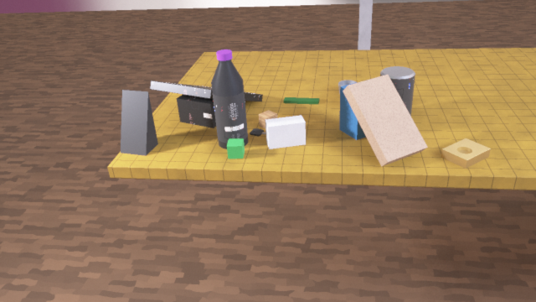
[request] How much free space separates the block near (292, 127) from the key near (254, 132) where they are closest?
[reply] 26 mm.
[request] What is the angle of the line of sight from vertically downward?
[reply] 61°.
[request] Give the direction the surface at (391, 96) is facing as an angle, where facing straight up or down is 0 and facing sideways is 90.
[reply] 42°.
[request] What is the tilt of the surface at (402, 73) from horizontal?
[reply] 2°.
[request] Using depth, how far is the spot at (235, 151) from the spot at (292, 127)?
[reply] 127 mm.
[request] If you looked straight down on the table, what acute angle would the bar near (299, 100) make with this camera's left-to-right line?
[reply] 12°.
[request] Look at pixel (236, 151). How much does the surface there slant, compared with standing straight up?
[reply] 0°.
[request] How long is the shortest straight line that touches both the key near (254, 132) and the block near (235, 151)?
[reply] 72 mm.
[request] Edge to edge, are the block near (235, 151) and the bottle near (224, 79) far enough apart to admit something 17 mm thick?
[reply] Nope.
